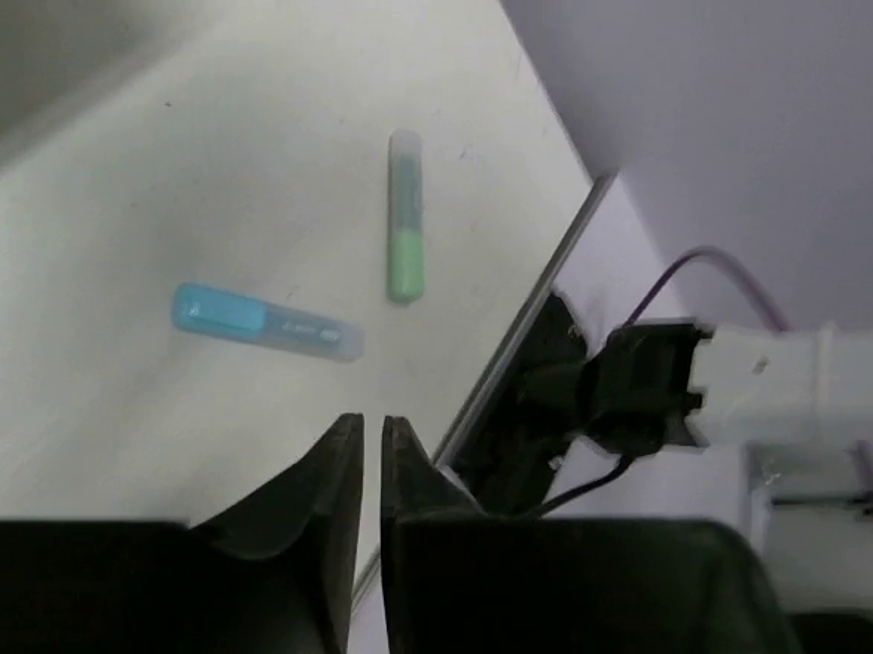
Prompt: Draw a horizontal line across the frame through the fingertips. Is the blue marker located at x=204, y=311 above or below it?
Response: above

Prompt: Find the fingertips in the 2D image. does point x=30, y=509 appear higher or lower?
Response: lower

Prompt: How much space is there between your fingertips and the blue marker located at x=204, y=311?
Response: 17.6 cm

